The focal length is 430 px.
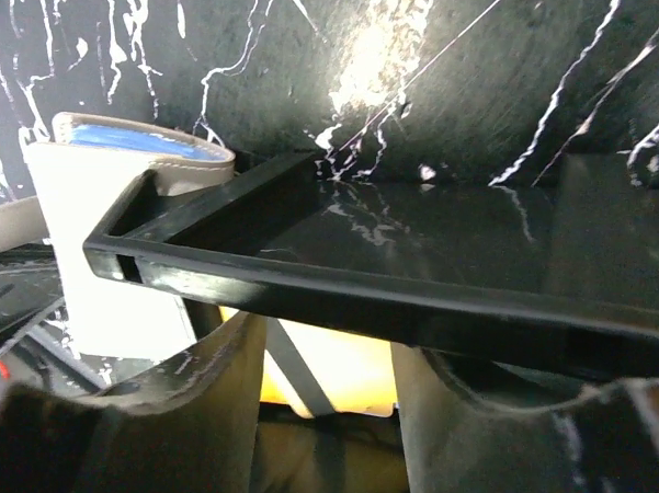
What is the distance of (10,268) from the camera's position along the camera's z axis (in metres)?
0.179

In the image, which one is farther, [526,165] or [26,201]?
[26,201]

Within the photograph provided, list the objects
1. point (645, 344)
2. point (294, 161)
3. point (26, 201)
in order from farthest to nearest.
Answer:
point (26, 201) → point (294, 161) → point (645, 344)

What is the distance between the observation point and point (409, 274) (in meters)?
0.088

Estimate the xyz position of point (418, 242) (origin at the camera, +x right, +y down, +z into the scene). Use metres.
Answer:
(0.021, -0.001, 0.101)

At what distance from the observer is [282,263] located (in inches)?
3.62

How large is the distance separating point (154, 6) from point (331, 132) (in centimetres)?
8.1

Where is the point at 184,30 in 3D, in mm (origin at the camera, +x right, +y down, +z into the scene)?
(-52, -77, 154)

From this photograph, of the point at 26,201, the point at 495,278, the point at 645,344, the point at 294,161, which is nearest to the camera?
the point at 645,344

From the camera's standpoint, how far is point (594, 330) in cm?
6.5

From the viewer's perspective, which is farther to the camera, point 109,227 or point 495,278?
point 109,227

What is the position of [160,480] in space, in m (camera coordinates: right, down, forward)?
(-0.024, 0.033, 0.060)

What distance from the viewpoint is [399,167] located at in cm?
14.0

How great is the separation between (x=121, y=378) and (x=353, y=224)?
28.5 centimetres

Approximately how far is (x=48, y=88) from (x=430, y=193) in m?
0.190

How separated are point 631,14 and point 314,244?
0.090 metres

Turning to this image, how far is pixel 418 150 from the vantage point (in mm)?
134

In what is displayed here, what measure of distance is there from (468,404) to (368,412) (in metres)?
0.115

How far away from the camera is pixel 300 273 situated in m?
0.088

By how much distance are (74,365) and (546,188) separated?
38.0 cm

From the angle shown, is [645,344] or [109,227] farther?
[109,227]

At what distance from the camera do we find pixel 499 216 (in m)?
0.108

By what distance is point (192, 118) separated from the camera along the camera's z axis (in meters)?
0.172
